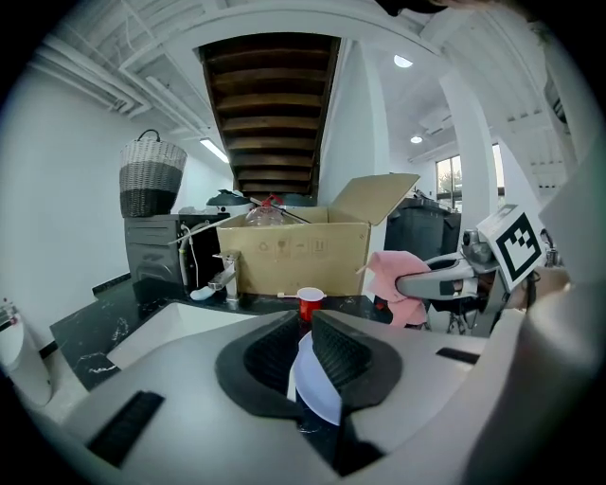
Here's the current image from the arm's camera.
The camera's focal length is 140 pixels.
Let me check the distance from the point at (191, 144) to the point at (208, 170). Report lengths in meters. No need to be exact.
The distance is about 0.81 meters.

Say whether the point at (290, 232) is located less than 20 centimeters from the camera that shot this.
no

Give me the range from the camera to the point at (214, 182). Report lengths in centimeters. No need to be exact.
Somewhere near 318 centimeters.

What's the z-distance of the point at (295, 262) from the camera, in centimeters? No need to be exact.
I'd say 47 centimeters.

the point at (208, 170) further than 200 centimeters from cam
yes

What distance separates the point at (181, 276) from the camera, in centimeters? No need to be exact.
The camera is 60 centimeters from the point at (181, 276).

